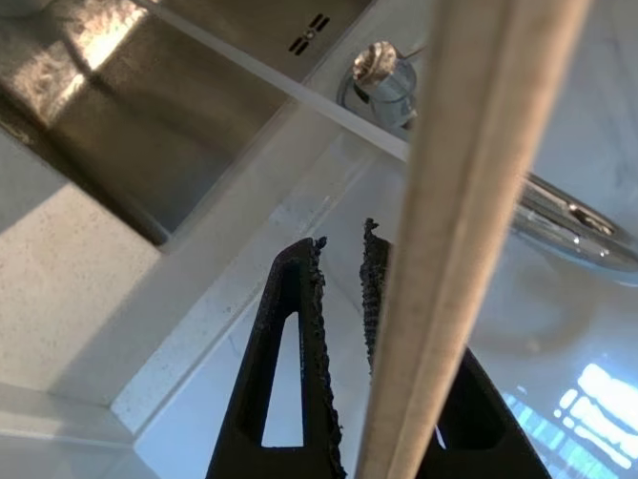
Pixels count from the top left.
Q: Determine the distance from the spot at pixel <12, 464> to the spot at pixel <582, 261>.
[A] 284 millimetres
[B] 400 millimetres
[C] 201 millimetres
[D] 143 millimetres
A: B
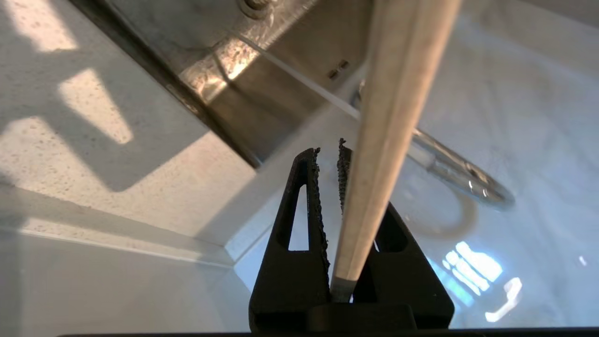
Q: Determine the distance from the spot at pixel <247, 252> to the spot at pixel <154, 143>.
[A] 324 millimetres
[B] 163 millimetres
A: A
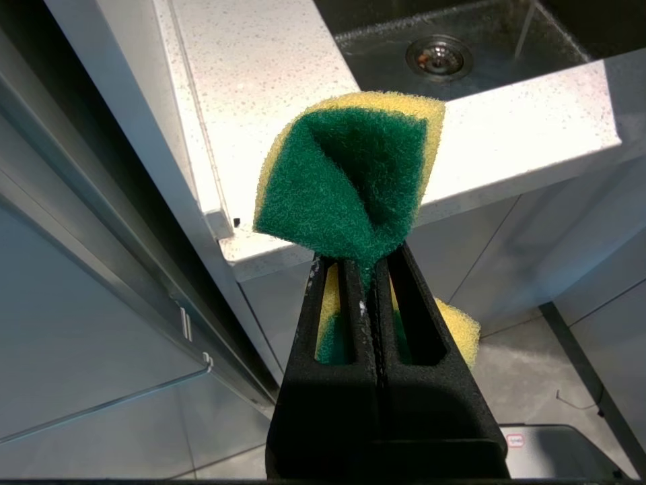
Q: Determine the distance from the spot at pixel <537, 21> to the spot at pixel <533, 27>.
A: 20 millimetres
